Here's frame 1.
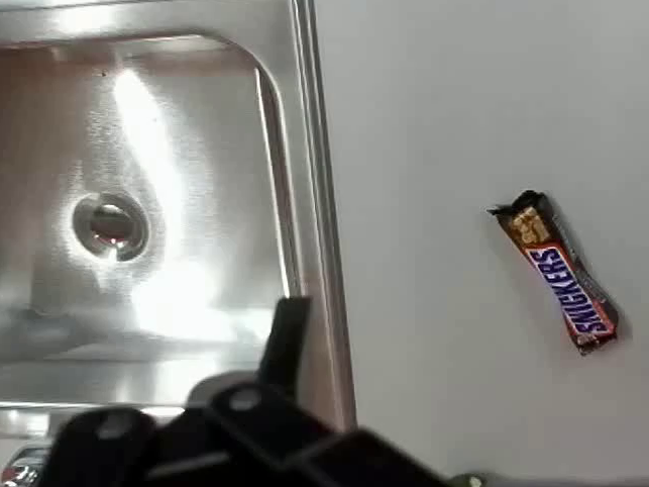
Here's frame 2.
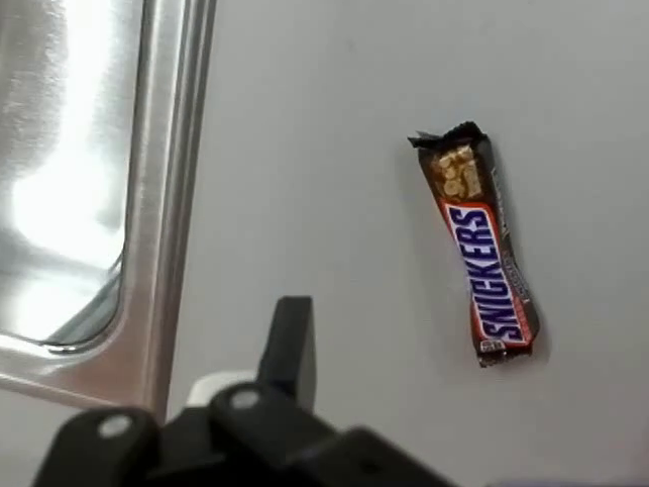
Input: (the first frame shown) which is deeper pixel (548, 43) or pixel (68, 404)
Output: pixel (68, 404)
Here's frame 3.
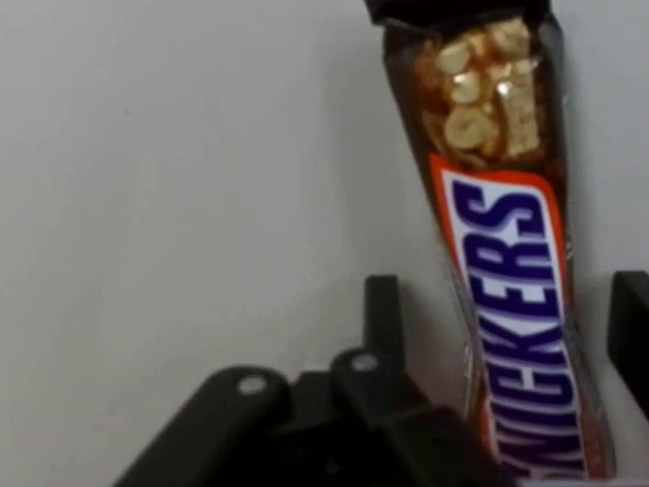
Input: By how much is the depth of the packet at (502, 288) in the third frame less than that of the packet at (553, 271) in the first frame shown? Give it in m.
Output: 0.343 meters
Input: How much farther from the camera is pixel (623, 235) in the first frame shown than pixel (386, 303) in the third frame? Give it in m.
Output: 0.333 meters
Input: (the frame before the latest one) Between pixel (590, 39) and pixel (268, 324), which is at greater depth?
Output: pixel (268, 324)
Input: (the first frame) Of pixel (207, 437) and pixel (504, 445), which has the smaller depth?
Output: pixel (207, 437)
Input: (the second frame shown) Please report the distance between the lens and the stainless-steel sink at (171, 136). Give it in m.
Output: 0.386 meters
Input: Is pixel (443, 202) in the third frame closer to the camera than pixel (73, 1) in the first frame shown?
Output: yes
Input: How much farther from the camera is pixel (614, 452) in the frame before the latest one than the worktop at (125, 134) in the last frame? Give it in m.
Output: 0.236 meters
